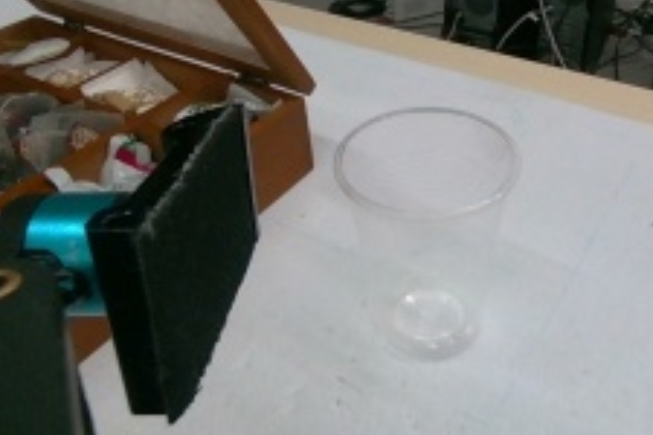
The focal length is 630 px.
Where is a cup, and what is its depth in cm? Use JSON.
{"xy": [428, 158], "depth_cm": 27.3}
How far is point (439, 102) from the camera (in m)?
0.452
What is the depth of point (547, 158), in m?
0.396
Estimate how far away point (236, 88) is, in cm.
37.3
